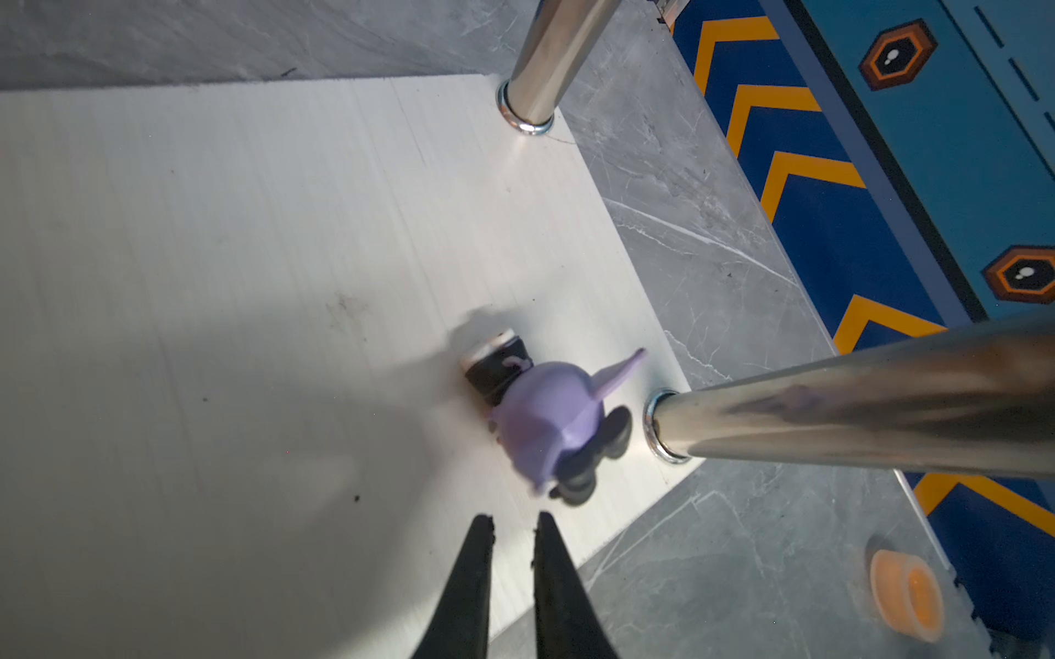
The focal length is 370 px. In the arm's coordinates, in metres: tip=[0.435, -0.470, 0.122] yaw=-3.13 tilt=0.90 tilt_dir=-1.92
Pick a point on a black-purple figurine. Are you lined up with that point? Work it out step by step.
Black-purple figurine: pixel (549, 423)
Going straight down, the gripper lands at: (475, 516)
Error right in the picture ~ 0.009 m
Error up in the picture ~ 0.025 m
Picture right, in the arm's axes = (cos(yaw), sin(yaw)) = (cos(-3.13), sin(-3.13)) = (-1.000, -0.012)
Picture up, in the arm's axes = (-sin(yaw), cos(yaw)) = (0.012, -1.000)
Move = error right * picture right + error up * picture up = 0.009 * (-1.000, -0.012) + 0.025 * (0.012, -1.000) = (-0.009, -0.025) m
Target = tip + move = (0.435, -0.470) + (-0.009, -0.025) = (0.426, -0.495) m
Length of the move = sqrt((-0.009)**2 + (-0.025)**2) = 0.027 m
Lined up (within 0.02 m)? 0.027 >= 0.02, so no
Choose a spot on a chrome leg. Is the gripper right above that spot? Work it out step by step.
Chrome leg: pixel (857, 415)
Going straight down, the gripper lands at: (475, 516)
Error right in the picture ~ 0.078 m
Error up in the picture ~ 0.026 m
Picture right, in the arm's axes = (cos(yaw), sin(yaw)) = (cos(-3.13), sin(-3.13)) = (-1.000, -0.012)
Picture up, in the arm's axes = (-sin(yaw), cos(yaw)) = (0.012, -1.000)
Move = error right * picture right + error up * picture up = 0.078 * (-1.000, -0.012) + 0.026 * (0.012, -1.000) = (-0.078, -0.027) m
Target = tip + move = (0.435, -0.470) + (-0.078, -0.027) = (0.357, -0.497) m
Length of the move = sqrt((-0.078)**2 + (-0.027)**2) = 0.083 m
Lined up (within 0.02 m)? 0.083 >= 0.02, so no
